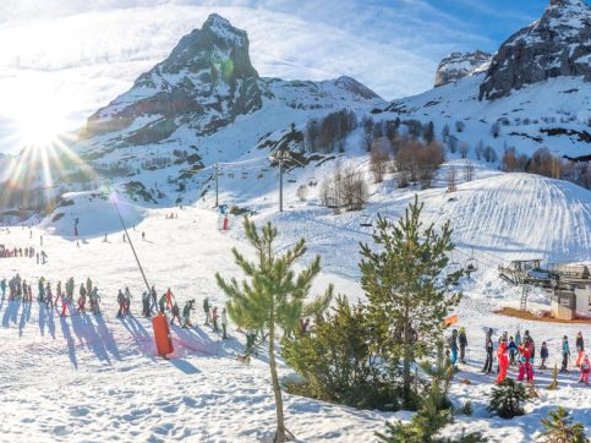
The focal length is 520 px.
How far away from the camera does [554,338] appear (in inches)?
1114

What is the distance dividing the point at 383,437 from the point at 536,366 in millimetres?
18051

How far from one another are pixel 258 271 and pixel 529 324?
24880 millimetres

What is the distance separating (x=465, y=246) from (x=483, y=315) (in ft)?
59.7

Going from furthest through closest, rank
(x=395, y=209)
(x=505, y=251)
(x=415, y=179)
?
(x=415, y=179), (x=395, y=209), (x=505, y=251)

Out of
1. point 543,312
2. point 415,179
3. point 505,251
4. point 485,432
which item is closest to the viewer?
point 485,432

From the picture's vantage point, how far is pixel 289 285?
12.2 meters

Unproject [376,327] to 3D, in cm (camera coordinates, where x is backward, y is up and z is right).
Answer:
(-1525, -312, 236)

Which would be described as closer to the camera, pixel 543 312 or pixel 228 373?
pixel 228 373

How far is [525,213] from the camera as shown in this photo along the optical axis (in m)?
57.6

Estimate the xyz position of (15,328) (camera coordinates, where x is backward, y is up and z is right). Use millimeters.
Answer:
(-25276, -5320, -13861)

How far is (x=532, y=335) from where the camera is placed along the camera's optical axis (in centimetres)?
2876

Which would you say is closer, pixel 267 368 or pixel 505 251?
pixel 267 368

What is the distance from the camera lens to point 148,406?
1460 cm

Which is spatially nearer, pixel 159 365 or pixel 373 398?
pixel 373 398

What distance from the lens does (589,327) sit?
103 ft

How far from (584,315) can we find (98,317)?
30615 millimetres

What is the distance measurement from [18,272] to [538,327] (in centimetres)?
3764

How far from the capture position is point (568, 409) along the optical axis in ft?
45.9

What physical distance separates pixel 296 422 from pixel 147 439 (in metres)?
3.79

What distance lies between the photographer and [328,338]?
51.0 ft

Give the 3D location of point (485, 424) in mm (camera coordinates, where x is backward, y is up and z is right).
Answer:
(-12802, -5025, 4687)

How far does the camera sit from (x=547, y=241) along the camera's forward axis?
52.0m
